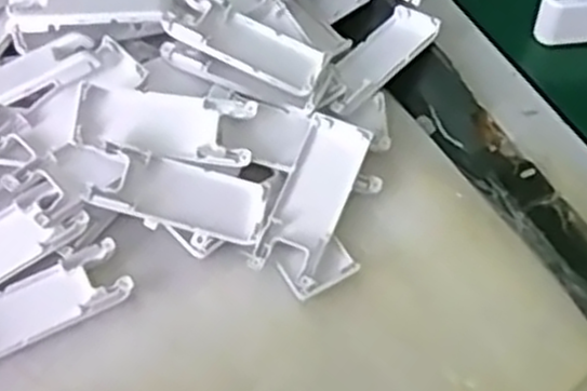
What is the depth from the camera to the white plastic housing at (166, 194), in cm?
48.0
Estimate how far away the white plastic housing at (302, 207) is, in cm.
48.3
